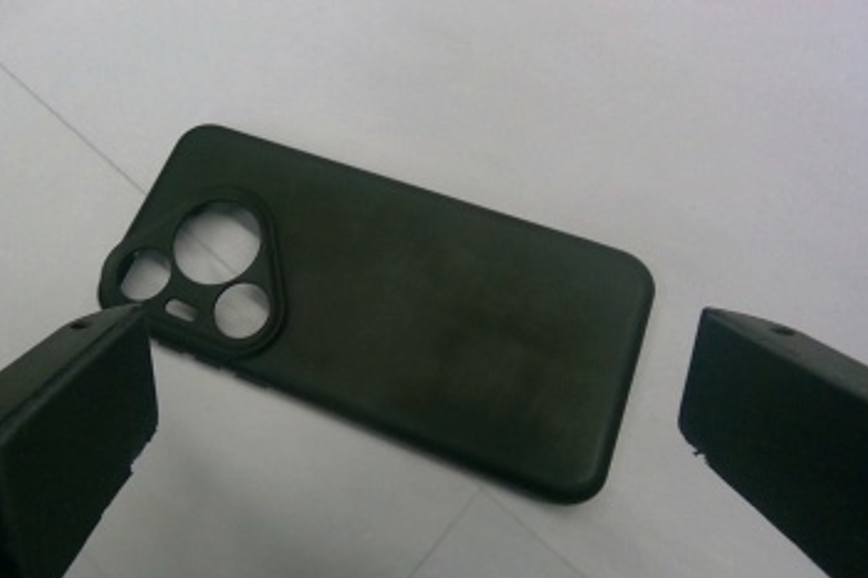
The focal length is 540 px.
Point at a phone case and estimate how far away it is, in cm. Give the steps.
Position in the image: (456, 327)
Opposite edges: (134, 225), (626, 389)
Apparent size = √((626 - 134)² + (389 - 225)²) = 519 px
Real size ≈ 16.3 cm
Distance = focal length × real size / apparent size = 540 × 16.3 / 519 = 17.0 cm
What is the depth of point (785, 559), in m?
0.144
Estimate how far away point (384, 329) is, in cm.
16.2
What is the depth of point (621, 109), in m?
0.190
